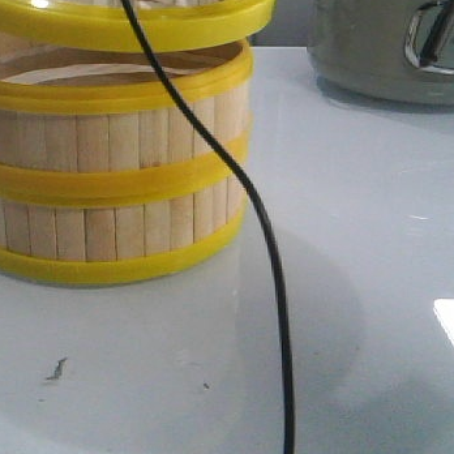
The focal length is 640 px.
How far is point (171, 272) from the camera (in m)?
0.410
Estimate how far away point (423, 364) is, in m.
0.339
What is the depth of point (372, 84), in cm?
68.0
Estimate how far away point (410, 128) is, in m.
0.664
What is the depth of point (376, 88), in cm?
68.0
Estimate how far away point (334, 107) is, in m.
0.712
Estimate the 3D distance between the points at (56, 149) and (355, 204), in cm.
26.0
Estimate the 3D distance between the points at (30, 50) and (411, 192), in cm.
33.5
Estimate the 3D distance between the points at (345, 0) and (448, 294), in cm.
39.3
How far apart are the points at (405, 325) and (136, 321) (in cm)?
15.4
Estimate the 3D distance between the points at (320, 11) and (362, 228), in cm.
33.6
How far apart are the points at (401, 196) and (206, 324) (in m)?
0.237
